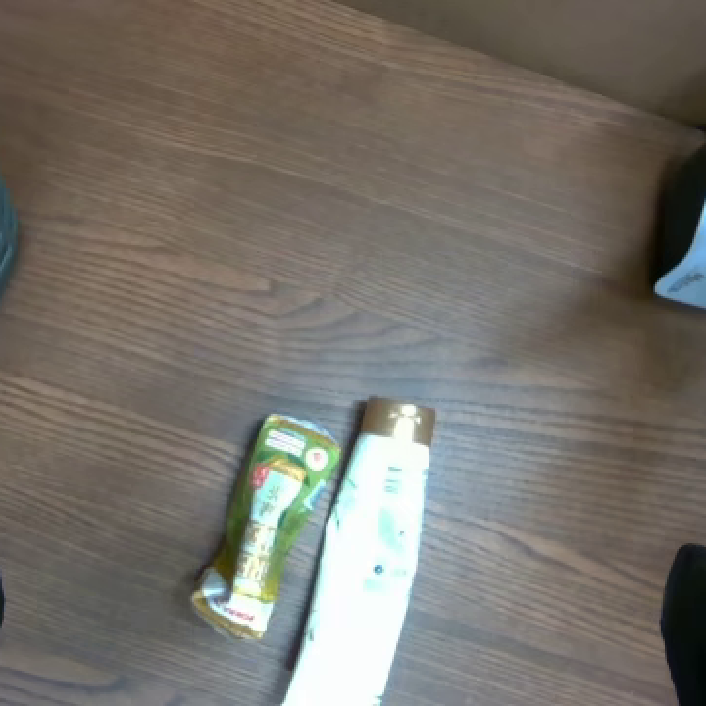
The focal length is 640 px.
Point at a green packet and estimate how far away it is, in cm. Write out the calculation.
Location: (295, 457)
Edge pixels: (218, 631), (309, 424)
Apparent size = sqrt((309 - 218)**2 + (631 - 424)**2) = 226 px
Real size ~ 13.6 cm
Depth = focal length * real size / apparent size = 640 * 13.6 / 226 = 38.5 cm
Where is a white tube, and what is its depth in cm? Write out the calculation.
Location: (369, 555)
Edge pixels: (325, 549), (414, 570)
Apparent size = sqrt((414 - 325)**2 + (570 - 549)**2) = 91 px
Real size ~ 5.9 cm
Depth = focal length * real size / apparent size = 640 * 5.9 / 91 = 41.5 cm
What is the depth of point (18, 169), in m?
0.469
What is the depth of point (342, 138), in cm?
50.5
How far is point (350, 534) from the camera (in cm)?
41.1
